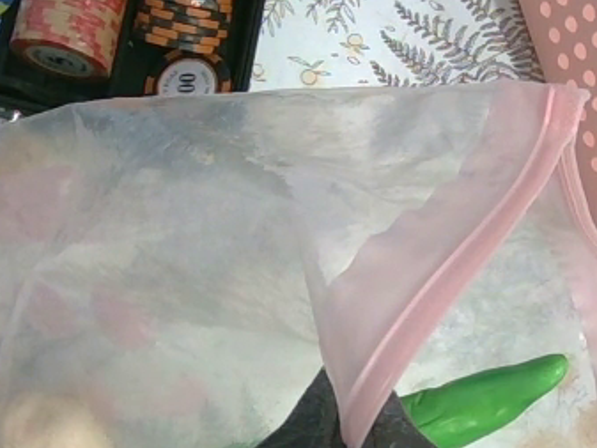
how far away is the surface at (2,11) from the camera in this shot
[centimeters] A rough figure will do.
32 centimeters.
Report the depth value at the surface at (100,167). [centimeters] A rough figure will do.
32 centimeters.
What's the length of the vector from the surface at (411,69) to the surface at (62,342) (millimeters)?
224 millimeters.
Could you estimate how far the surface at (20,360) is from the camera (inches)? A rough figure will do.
12 inches.
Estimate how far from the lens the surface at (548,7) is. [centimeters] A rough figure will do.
40 centimeters.
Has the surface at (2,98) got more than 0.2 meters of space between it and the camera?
Yes.
